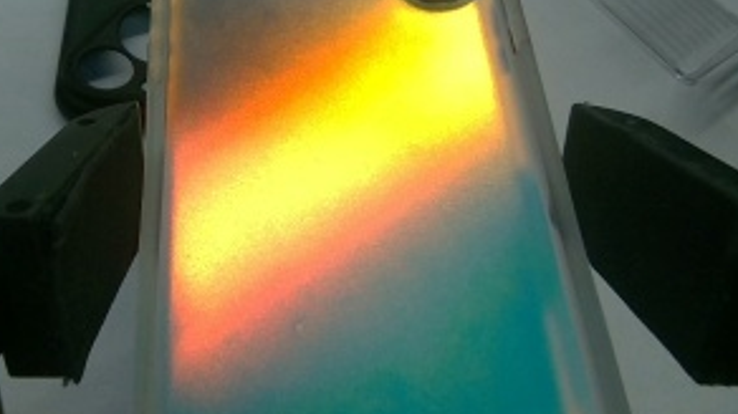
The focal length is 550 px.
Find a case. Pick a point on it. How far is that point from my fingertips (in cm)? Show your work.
Where the fingertips would meet: at (344, 138), depth ≈ 11.2 cm
Case: at (355, 193), depth ≈ 8.5 cm
Forward = object depth - fingertip depth = 8.5 - 11.2 = -2.7 cm
Right of the fingertips ≈ -0.1 cm
Down from the fingertips ≈ 0.8 cm
Distance = √(forward² + right² + down²) = √((-2.7)² + (-0.1)² + 0.8²) = 2.8 cm
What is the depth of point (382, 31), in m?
0.10
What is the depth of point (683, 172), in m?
0.07
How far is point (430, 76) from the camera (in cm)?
9.4
